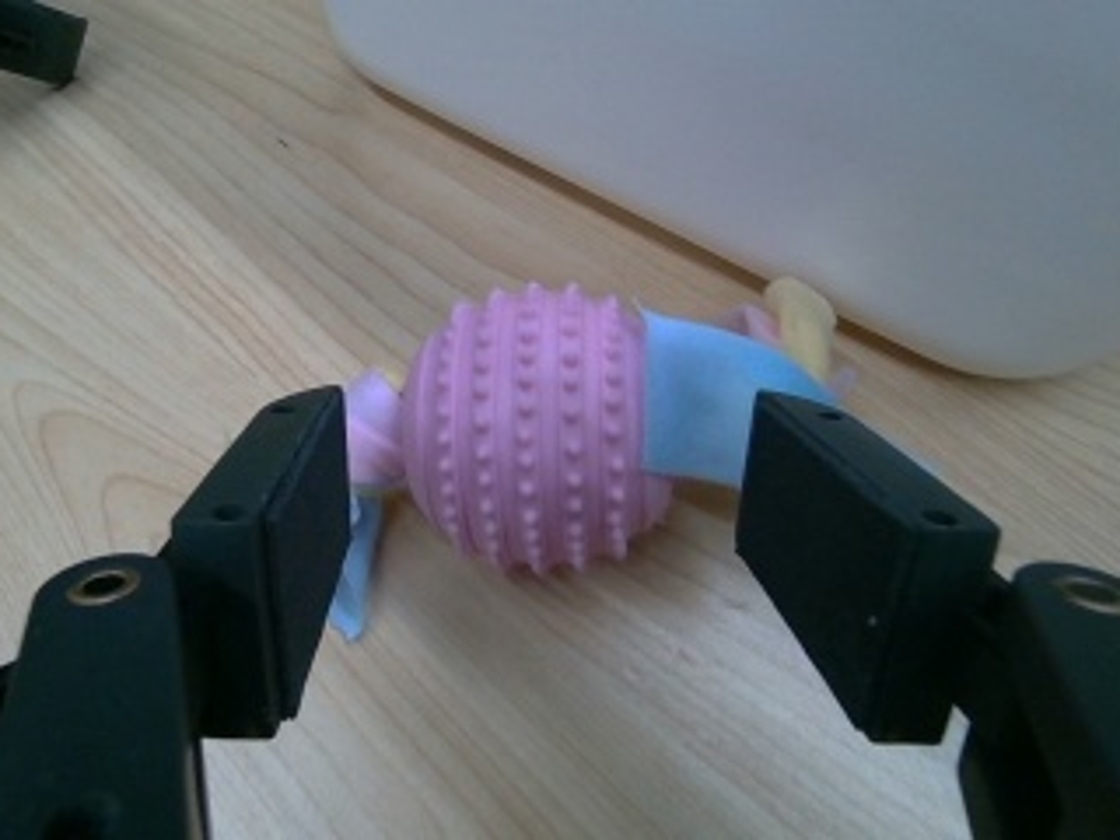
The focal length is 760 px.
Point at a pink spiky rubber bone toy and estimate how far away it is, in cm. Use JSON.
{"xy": [565, 404], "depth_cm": 12.5}
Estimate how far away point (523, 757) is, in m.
0.149
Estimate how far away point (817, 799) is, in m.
0.142
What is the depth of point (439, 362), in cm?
13.6
